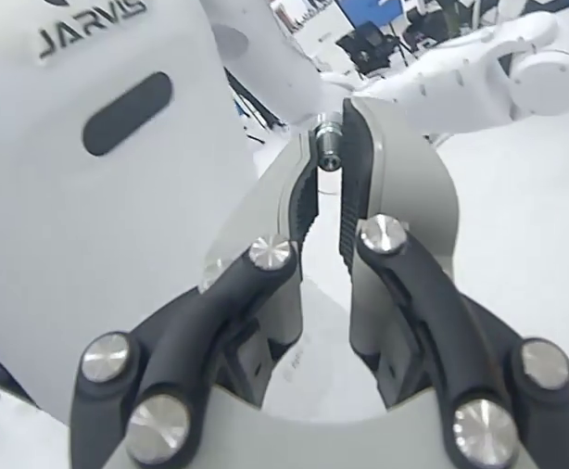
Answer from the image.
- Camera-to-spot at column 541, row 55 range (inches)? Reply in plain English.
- I'd say 14.6 inches.
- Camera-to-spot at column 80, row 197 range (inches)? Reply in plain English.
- I'd say 9.7 inches.
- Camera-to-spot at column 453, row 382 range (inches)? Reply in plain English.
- I'd say 2.7 inches.
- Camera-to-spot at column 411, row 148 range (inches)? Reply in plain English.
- I'd say 4.1 inches.
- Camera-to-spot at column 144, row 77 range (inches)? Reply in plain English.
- I'd say 10.0 inches.
